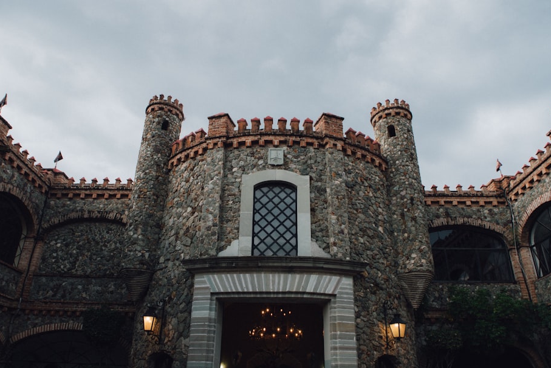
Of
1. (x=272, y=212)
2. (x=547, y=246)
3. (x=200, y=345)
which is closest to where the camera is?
(x=200, y=345)

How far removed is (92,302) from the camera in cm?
1459

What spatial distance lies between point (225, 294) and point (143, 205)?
484cm

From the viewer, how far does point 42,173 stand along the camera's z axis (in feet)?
53.9

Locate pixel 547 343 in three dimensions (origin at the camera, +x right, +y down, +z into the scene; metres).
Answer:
(9.16, 5.39, 13.78)

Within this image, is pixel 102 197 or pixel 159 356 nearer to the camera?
pixel 159 356

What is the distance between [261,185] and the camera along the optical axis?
12487mm

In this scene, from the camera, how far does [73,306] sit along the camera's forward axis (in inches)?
571

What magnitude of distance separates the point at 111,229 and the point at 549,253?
655 inches

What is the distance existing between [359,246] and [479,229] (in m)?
7.29

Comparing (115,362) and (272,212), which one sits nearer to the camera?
(272,212)

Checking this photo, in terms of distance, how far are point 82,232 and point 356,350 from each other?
11912 millimetres

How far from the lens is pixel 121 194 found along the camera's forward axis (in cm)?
1667

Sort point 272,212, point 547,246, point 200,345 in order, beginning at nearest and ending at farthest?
point 200,345
point 272,212
point 547,246

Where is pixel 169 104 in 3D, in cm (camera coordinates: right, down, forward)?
(-421, -313, 1589)

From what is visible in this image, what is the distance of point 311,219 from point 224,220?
2.55 metres

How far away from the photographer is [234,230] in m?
11.6

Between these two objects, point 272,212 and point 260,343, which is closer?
point 272,212

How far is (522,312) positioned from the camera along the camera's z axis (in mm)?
13471

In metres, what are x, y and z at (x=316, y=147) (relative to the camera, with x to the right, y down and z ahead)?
(1.32, -1.17, 12.97)

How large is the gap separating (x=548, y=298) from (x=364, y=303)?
755 cm

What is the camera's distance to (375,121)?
16.0 metres

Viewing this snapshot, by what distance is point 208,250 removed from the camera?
37.0 ft
